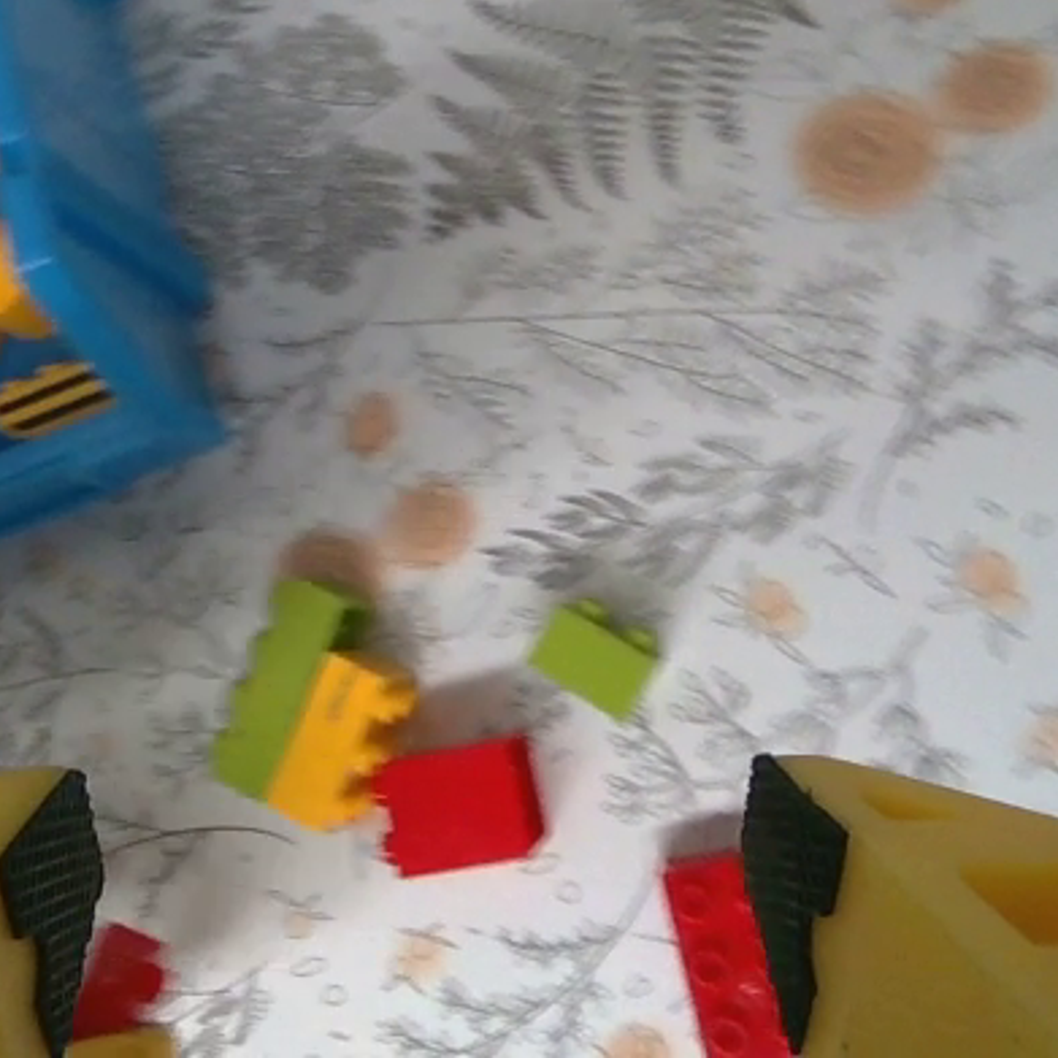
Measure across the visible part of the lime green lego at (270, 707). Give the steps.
Real size: about 6.3 cm
Endpoints: (232, 784), (329, 591)
Apparent size = sqrt((329 - 232)^2 + (784 - 591)^2) = 216 px
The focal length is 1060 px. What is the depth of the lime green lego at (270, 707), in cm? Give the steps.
Distance = focal length * real size / apparent size = 1060 * 6.3 / 216 = 30.9 cm
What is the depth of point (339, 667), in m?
0.305
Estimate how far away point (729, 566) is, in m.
0.310
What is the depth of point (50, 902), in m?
0.083
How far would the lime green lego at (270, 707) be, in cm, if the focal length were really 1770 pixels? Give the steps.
Distance = focal length * real size / apparent size = 1770 * 6.3 / 216 = 51.6 cm
